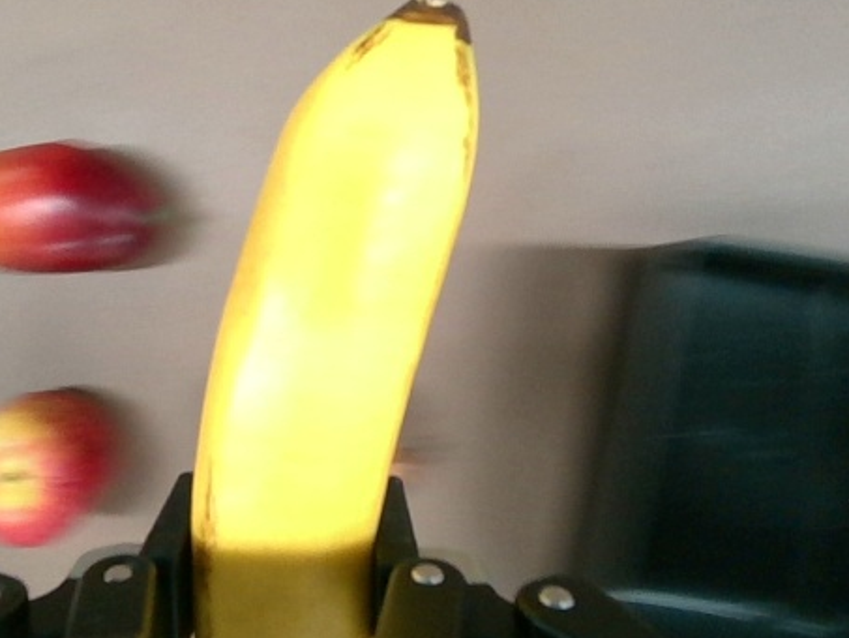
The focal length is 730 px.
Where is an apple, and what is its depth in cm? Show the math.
Position in the image: (29, 464)
Endpoints: (1, 407), (72, 526)
Apparent size = sqrt((72 - 1)^2 + (526 - 407)^2) = 139 px
Actual size ≈ 6.8 cm
Distance from the camera = focal length * actual size / apparent size = 730 * 6.8 / 139 = 35.7 cm
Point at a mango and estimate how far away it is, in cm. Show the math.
Position in the image: (44, 205)
Endpoints: (42, 145), (42, 273)
Apparent size = 273 - 145 = 128 px
Actual size ≈ 6.3 cm
Distance from the camera = focal length * actual size / apparent size = 730 * 6.3 / 128 = 35.9 cm
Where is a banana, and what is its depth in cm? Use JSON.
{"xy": [338, 351], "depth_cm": 12.1}
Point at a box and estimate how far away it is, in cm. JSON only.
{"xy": [778, 445], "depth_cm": 36.7}
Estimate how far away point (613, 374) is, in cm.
37.3
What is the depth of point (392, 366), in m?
0.125
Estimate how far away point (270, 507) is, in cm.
12.4
